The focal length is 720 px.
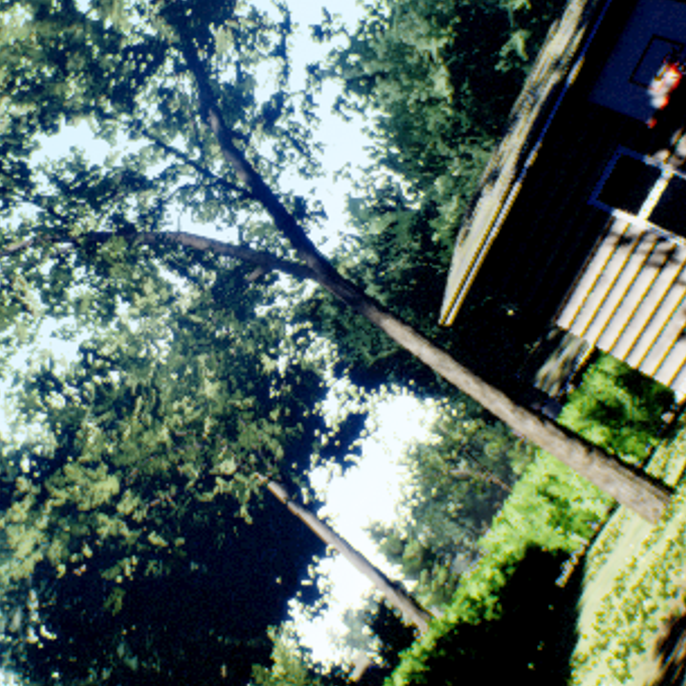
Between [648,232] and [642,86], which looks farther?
[648,232]

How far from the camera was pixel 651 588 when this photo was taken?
39.8ft

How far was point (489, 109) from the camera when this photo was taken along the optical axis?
1239 inches

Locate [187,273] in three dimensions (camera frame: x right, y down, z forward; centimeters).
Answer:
(-431, -197, 1926)

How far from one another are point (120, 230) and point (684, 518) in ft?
46.6

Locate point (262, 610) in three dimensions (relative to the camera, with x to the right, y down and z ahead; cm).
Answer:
(-520, 1537, 4516)

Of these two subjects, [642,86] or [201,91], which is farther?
[201,91]

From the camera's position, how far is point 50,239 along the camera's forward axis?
18.8m

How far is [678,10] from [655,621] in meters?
8.27

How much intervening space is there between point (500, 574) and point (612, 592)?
787cm

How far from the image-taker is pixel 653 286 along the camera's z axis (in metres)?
12.3

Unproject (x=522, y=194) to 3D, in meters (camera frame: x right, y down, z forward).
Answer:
(2.97, -2.63, 12.71)

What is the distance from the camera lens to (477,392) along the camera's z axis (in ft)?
56.3

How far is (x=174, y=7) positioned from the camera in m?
18.1

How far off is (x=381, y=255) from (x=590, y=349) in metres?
28.5

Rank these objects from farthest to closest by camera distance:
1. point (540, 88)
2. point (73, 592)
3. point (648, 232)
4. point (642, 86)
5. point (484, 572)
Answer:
1. point (73, 592)
2. point (484, 572)
3. point (540, 88)
4. point (648, 232)
5. point (642, 86)

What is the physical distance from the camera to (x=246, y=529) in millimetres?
49154

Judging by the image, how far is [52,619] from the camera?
38136 millimetres

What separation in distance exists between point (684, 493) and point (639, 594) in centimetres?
254

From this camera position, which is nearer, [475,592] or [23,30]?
[23,30]

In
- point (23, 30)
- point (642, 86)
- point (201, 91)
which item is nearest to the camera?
point (642, 86)

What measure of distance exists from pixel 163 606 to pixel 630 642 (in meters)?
34.2

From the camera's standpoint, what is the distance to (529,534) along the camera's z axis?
93.7 ft
